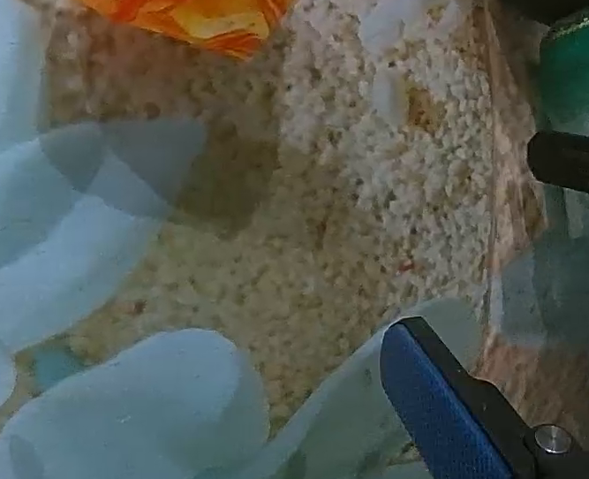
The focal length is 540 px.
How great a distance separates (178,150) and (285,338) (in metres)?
0.066

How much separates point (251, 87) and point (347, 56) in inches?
1.46

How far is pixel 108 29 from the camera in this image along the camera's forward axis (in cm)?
14.3

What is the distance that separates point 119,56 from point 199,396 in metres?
0.104

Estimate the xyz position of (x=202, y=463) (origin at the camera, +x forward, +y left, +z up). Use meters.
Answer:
(0.159, 0.025, -0.071)

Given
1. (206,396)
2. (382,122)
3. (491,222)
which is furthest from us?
(491,222)

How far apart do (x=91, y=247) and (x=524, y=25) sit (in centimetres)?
19.6

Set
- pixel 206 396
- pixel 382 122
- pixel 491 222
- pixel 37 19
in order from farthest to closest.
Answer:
pixel 491 222
pixel 382 122
pixel 206 396
pixel 37 19

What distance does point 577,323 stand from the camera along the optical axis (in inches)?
8.81

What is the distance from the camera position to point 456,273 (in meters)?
0.193

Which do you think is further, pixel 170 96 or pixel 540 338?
pixel 540 338

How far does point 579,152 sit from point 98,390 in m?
0.170

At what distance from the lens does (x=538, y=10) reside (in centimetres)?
19.0

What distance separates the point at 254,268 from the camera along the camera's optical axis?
16.2 cm

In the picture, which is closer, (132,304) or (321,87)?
(132,304)

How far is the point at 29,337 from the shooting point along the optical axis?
0.138 metres

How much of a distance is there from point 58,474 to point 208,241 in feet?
0.278

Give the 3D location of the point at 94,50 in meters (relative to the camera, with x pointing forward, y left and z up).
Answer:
(0.142, 0.057, 0.054)

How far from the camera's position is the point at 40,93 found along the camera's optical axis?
13.6cm

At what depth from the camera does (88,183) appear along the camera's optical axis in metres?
0.143

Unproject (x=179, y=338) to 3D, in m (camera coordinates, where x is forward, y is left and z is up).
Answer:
(0.154, 0.033, -0.029)

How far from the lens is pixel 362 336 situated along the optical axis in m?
0.178

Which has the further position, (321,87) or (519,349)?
(519,349)
